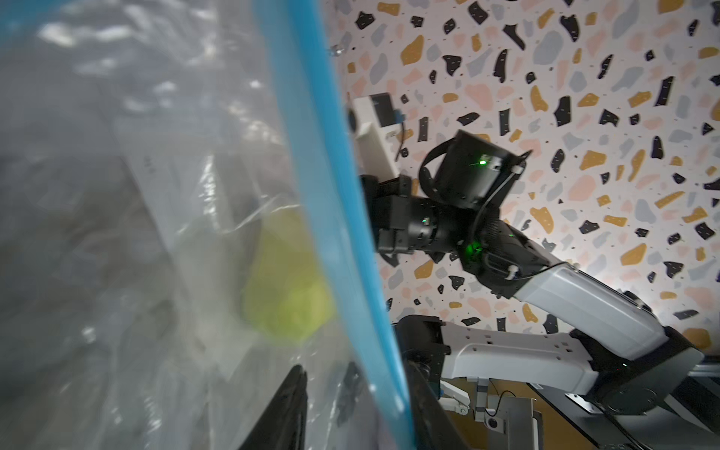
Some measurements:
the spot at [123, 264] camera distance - 10.3cm
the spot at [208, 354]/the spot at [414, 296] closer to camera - the spot at [208, 354]
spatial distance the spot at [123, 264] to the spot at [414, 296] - 68.6cm
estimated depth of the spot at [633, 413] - 32.7cm
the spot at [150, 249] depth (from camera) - 11.3cm
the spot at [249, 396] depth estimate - 17.4cm
